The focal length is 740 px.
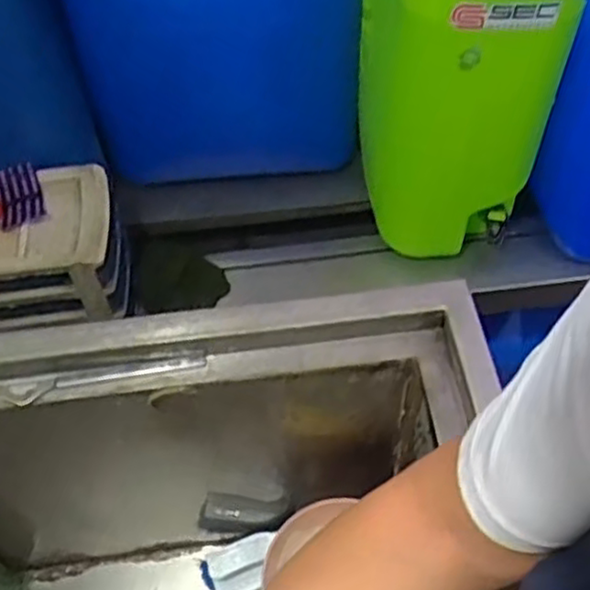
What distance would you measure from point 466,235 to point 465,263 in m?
0.042

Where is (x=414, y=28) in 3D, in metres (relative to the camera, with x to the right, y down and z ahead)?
(0.103, -0.230, 0.624)

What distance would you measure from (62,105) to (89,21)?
0.101 meters

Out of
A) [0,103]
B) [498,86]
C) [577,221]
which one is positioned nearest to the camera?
[498,86]

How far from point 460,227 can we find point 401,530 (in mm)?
612

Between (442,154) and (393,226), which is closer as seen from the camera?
(442,154)

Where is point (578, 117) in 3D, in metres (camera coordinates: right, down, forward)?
(0.315, -0.197, 0.791)

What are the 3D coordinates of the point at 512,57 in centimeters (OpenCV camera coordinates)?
(21.4, -23.4, 70.2)

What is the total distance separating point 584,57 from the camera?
0.739 metres

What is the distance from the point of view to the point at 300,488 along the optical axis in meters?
0.983

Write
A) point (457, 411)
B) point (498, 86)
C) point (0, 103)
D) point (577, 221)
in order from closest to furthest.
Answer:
point (457, 411) < point (498, 86) < point (0, 103) < point (577, 221)

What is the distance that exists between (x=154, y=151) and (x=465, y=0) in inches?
19.60

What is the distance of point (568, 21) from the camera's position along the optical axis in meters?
0.678

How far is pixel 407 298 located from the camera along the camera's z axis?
0.595 metres

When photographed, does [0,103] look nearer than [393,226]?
Yes

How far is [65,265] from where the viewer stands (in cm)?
75.8

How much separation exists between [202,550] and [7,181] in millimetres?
482

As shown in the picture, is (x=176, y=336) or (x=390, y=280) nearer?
(x=176, y=336)

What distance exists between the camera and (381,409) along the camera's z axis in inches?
26.48

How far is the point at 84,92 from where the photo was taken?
91.8 centimetres

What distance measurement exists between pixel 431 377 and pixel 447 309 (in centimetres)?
5.8

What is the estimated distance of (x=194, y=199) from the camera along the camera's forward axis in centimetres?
104.6

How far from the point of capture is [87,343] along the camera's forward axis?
1.914 ft
